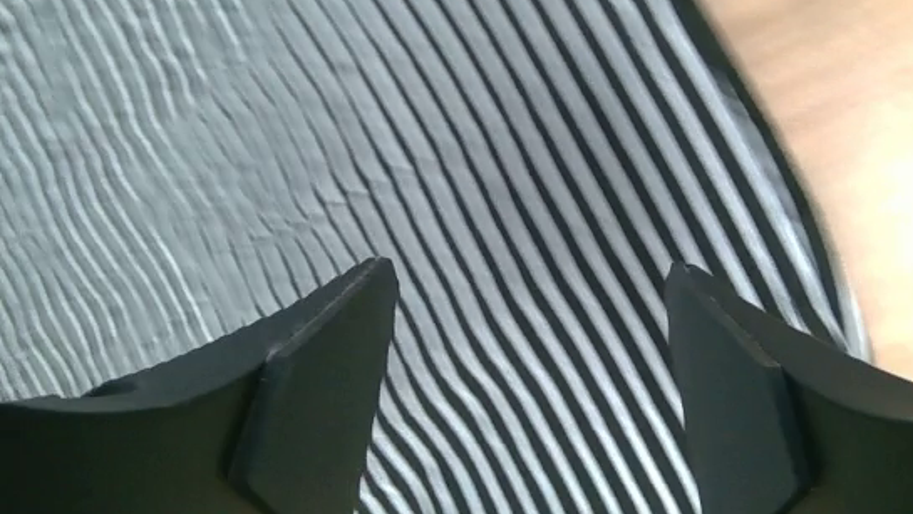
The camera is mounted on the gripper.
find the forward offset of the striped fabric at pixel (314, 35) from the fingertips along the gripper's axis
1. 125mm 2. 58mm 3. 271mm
1
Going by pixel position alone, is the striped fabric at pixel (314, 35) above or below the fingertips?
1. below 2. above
2
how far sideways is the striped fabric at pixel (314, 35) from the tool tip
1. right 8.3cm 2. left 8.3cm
2
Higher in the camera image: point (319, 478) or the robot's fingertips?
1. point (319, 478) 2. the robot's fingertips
2
